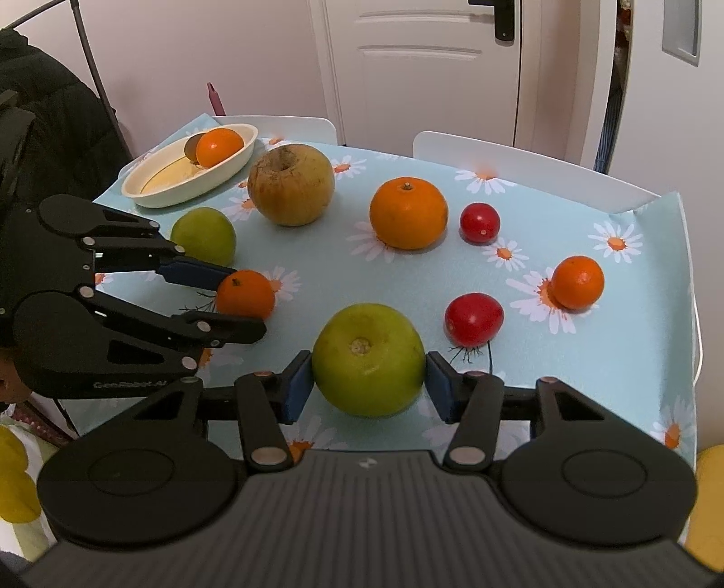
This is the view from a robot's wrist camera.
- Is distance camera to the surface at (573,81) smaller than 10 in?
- Nope.
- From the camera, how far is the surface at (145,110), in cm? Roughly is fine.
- Roughly 72 cm.
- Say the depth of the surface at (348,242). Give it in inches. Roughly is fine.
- Close to 10 in.
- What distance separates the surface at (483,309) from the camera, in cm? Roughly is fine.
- Maybe 18 cm.
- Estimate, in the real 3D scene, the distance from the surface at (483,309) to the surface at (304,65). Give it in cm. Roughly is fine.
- roughly 137 cm
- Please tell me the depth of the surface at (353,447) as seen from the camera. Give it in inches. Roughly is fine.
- The camera is 6 in from the surface at (353,447).
